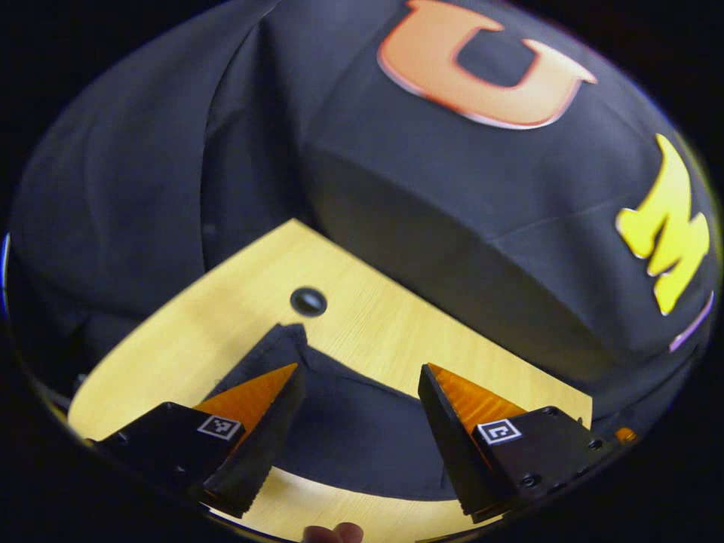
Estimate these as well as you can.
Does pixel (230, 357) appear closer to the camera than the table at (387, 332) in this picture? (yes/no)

yes

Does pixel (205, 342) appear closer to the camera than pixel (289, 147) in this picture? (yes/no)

yes

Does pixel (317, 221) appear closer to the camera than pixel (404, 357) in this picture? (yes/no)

no

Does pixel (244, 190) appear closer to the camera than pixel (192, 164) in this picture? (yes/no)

no

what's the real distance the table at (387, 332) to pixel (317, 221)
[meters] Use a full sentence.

Measured point to point, the table at (387, 332) and pixel (317, 221) are 0.268 m apart.

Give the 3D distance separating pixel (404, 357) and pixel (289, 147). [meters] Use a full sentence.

Measured in 3D, the distance from pixel (404, 357) to pixel (289, 147) is 0.442 m.

